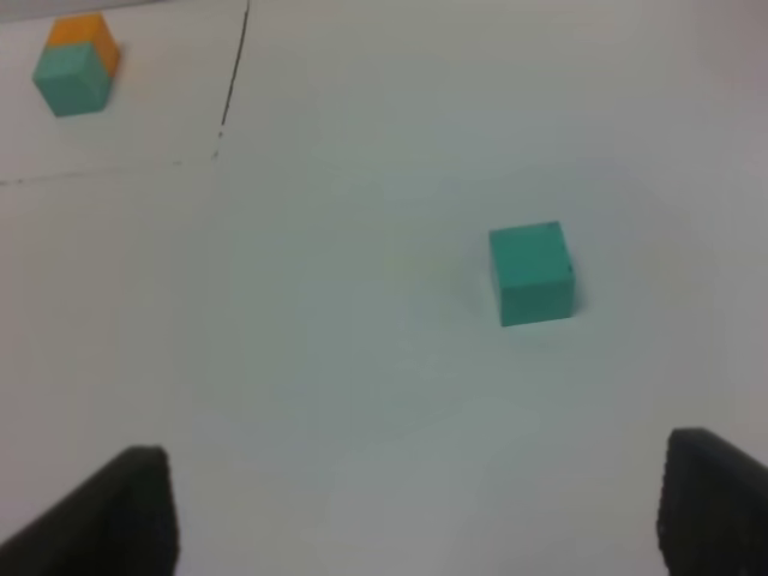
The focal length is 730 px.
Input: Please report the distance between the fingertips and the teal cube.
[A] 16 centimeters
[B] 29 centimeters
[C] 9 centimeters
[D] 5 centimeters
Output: [B]
